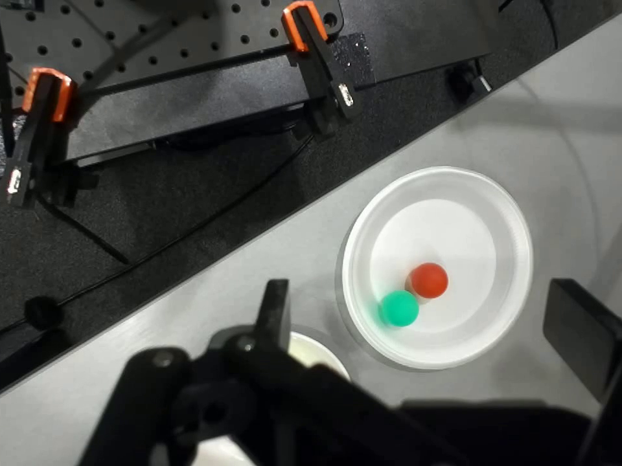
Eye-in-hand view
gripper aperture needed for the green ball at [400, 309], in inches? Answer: ~1.7 inches
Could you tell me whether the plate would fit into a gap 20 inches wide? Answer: yes
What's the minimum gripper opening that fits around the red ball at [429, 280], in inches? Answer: ~1.6 inches
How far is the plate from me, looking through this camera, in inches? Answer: ~21.2 inches
